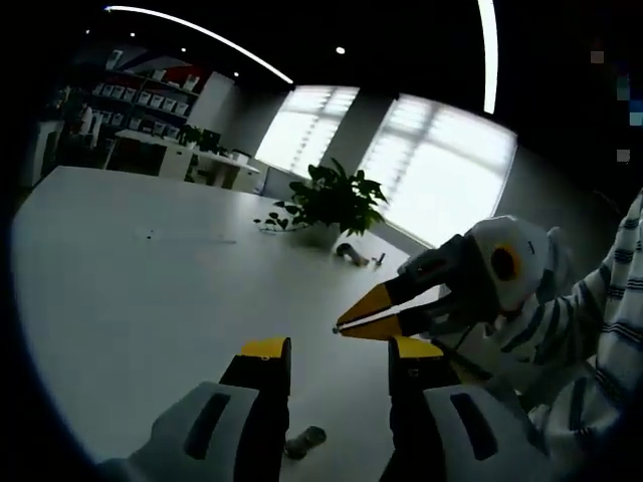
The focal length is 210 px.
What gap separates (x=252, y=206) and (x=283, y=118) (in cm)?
357.5

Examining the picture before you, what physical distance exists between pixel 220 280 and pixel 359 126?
2.937 m

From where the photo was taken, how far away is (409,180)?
2.378 meters

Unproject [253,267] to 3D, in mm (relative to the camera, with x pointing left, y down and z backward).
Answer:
(194, 51, -476)

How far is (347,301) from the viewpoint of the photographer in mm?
543

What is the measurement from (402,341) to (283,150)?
399.0 centimetres

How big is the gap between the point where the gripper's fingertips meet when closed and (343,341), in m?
0.292

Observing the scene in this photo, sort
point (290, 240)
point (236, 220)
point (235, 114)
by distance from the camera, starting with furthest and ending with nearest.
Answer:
point (235, 114)
point (290, 240)
point (236, 220)

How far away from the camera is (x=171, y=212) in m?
0.485

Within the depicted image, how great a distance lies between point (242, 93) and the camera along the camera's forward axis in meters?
4.131

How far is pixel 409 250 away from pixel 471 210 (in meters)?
0.874

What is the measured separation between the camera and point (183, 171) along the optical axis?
81.88 inches

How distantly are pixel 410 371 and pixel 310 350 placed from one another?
281 mm

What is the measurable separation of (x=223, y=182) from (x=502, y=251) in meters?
3.594

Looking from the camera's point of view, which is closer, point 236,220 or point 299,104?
point 236,220

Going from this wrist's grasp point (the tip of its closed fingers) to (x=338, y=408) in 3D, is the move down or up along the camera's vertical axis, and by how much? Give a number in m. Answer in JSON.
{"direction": "down", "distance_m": 0.162}

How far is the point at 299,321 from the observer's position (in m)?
0.377

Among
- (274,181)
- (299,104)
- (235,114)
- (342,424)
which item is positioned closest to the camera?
(342,424)

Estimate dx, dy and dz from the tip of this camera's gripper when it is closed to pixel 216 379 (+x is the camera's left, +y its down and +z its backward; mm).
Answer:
(146, 100, -72)

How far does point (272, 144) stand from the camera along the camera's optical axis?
3.691m

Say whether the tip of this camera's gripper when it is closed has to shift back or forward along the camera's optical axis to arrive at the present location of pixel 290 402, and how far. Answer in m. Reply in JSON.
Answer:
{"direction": "forward", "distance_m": 0.094}

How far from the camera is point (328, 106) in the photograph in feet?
10.084

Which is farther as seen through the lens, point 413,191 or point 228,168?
point 228,168

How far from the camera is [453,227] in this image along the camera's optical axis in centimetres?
212.7

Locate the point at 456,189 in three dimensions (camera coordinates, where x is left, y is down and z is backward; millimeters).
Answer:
(-1375, -647, -2096)

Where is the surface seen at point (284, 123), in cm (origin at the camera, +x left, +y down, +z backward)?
(99.7, -239.5, -357.4)
